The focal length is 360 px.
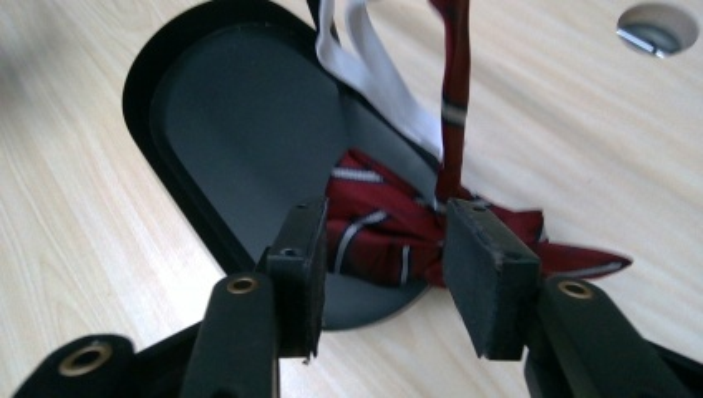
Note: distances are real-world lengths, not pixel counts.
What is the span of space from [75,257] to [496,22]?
1.218 ft

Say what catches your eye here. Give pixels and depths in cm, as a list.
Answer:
- bow (385, 257): 17.6 cm

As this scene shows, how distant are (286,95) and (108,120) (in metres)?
0.167

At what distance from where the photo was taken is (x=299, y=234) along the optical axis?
0.081 meters

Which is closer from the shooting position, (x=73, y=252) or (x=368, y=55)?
(x=368, y=55)

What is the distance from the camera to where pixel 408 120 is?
13.8 centimetres

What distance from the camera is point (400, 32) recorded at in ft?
0.958

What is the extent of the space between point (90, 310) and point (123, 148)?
0.132m

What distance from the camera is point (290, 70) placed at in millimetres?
293

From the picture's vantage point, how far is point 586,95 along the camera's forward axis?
0.807ft

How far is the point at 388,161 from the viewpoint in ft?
0.817

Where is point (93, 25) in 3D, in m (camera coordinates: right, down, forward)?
(-0.266, -0.179, 0.370)

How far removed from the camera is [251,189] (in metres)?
0.262

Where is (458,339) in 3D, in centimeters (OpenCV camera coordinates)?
(6.2, 8.1, 20.7)

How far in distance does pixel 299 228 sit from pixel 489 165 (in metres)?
0.190

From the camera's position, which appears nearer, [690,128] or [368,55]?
[368,55]

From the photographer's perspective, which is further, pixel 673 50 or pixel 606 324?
pixel 673 50

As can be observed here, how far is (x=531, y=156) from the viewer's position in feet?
0.779
